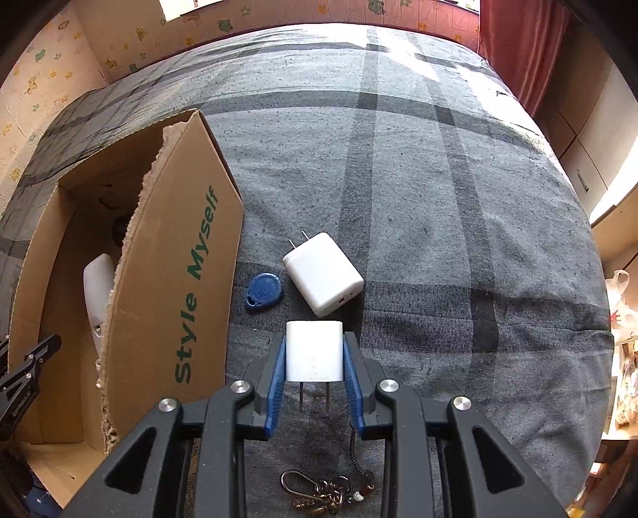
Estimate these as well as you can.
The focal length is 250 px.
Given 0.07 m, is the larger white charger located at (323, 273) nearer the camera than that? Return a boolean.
False
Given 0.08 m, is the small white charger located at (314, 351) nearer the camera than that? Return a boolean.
False
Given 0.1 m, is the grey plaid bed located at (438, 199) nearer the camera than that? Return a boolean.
False
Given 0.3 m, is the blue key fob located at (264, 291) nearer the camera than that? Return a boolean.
True
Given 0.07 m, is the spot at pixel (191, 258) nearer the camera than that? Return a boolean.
False
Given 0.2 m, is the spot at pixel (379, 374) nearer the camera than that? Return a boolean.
True
